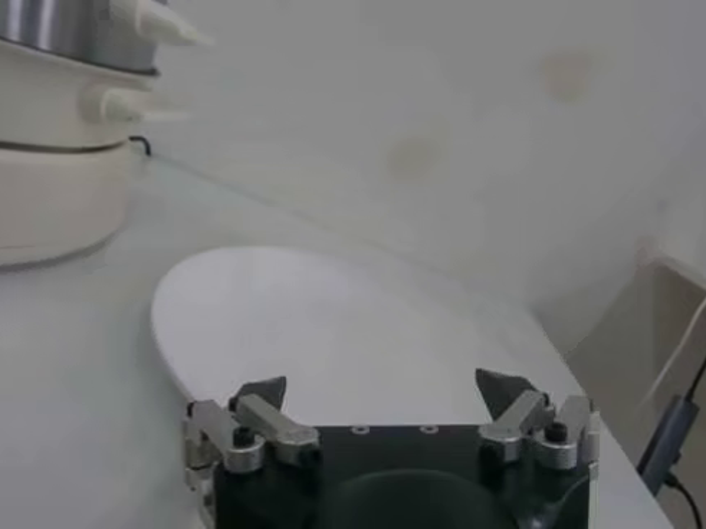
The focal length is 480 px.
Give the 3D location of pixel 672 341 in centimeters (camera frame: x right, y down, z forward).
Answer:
(49.9, 12.0, 72.4)

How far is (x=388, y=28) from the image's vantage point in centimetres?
64.2

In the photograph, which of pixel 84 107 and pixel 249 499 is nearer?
pixel 249 499

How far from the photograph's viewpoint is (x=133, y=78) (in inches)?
12.93

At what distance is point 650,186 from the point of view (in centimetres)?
66.4

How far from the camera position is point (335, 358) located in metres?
0.375

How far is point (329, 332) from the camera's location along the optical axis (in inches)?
16.16

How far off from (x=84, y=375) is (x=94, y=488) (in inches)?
3.11

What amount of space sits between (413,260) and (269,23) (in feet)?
1.298

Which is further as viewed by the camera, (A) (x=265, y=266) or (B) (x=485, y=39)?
(B) (x=485, y=39)

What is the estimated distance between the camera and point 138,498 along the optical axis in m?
0.215

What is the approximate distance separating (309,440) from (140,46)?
12.42 inches

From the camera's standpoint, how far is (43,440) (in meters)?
0.224

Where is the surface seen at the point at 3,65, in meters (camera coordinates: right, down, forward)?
(-0.191, -0.109, 0.262)

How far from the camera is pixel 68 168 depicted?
0.322 m

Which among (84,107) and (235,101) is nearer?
(84,107)

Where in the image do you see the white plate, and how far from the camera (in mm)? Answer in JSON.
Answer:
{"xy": [329, 315], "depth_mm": 437}

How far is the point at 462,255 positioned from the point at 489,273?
5.2 centimetres
